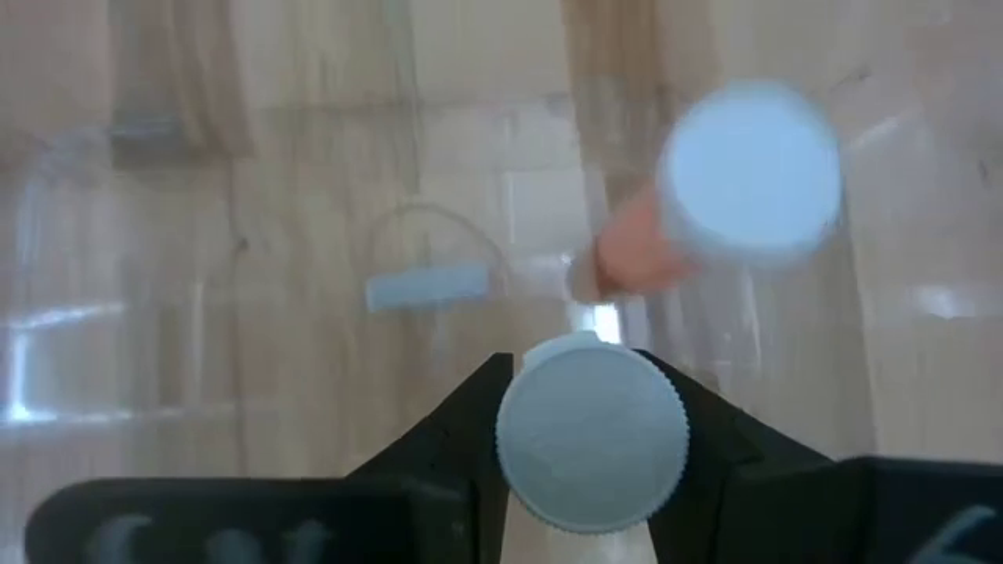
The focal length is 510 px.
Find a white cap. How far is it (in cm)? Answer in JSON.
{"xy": [593, 430], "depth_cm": 6.8}
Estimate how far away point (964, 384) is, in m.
0.143
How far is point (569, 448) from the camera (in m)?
0.068
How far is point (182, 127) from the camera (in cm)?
14.5
